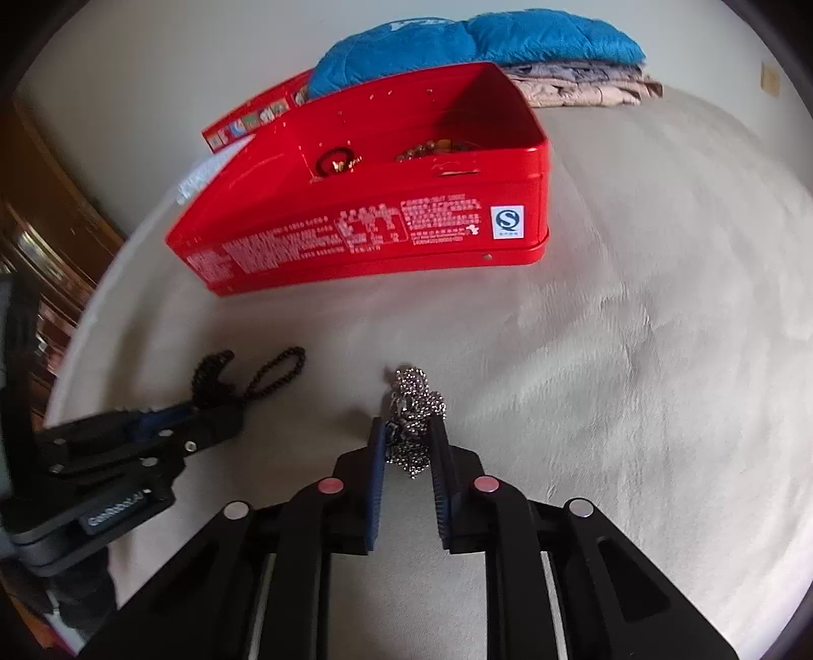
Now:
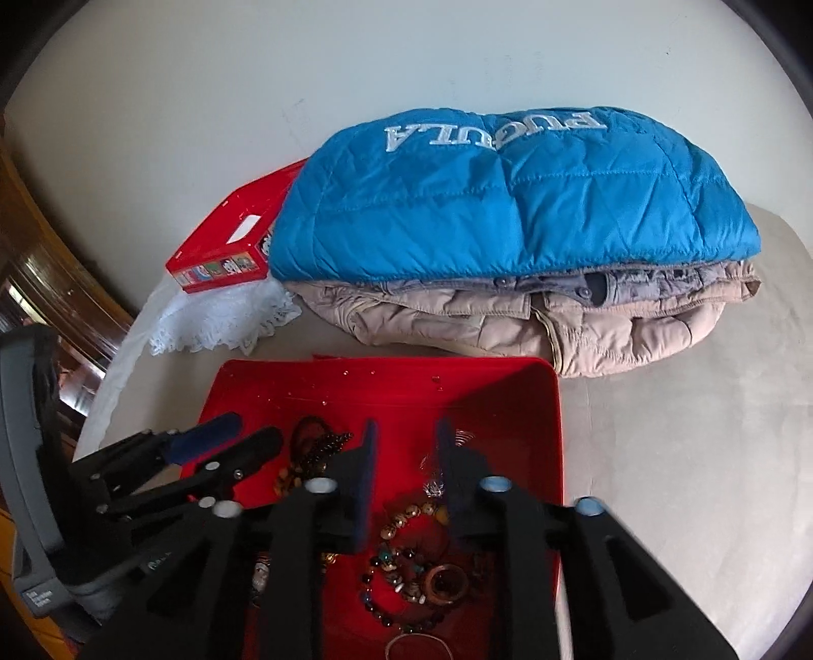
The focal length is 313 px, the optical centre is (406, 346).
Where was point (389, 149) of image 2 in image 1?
[393, 29]
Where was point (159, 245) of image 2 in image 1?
[172, 164]
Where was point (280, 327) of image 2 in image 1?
hidden
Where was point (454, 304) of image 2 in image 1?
hidden
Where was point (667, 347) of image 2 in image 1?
[583, 93]
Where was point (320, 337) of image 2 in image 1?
hidden
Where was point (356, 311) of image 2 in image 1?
hidden
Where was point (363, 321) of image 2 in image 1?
hidden
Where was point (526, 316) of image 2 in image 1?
hidden
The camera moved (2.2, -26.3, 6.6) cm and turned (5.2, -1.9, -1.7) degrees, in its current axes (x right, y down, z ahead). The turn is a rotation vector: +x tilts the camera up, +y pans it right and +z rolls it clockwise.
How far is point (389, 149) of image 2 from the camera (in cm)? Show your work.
Same point in image 1: (393, 29)
Lens distortion: too large to triangulate
Depth by eye ≈ 26.4 cm
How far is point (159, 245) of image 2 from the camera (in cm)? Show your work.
Same point in image 1: (172, 164)
Lens distortion: too large to triangulate
Depth by eye ≈ 72.4 cm
